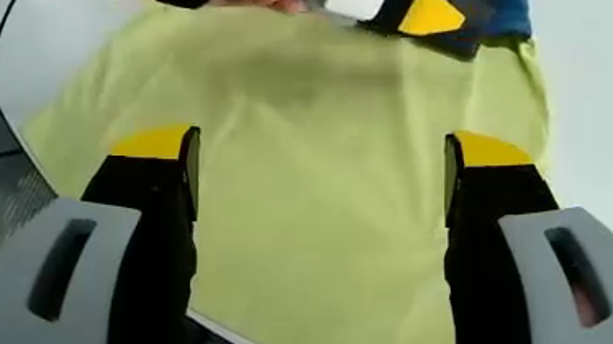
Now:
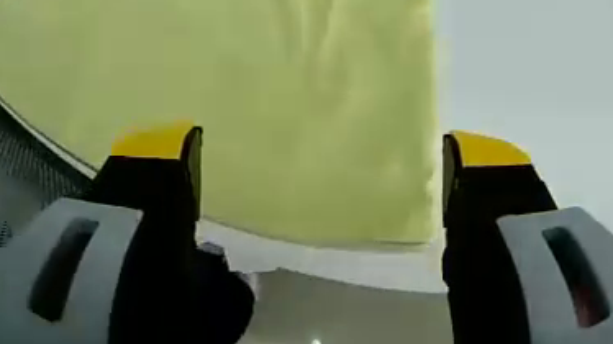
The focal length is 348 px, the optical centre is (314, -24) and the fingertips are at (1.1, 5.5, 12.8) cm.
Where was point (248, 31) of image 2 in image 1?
[366, 186]
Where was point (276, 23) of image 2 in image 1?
[396, 178]
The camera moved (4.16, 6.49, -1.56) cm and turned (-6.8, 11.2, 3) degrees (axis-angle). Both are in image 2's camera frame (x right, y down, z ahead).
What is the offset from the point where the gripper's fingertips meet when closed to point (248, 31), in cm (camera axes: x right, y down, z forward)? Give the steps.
Match in image 1: (366, 186)
Lens distortion: too large to triangulate
Estimated depth ≈ 20.6 cm
Right of the camera ≈ -4.0 cm
Down from the camera ≈ 3.4 cm
Offset = (right, down, depth) - fingertips = (-4.0, 3.4, 20.6) - (1.1, 5.5, 12.8) = (-5.1, -2.1, 7.8) cm
If I closed now, would that point be between the fingertips? no
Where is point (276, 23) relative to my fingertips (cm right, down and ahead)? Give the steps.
Match in image 1: (396, 178)
Lens distortion: too large to triangulate
Estimated depth ≈ 21.1 cm
Right of the camera = (x - centre x) · depth / focal length = (276 - 314) · 21.1 / 348 = -2.3 cm
Down from the camera = (y - centre y) · depth / focal length = (23 - (-24)) · 21.1 / 348 = 2.8 cm
Offset = (right, down, depth) - fingertips = (-2.3, 2.8, 21.1) - (1.1, 5.5, 12.8) = (-3.4, -2.7, 8.3) cm
If I closed now, would that point be between the fingertips? no
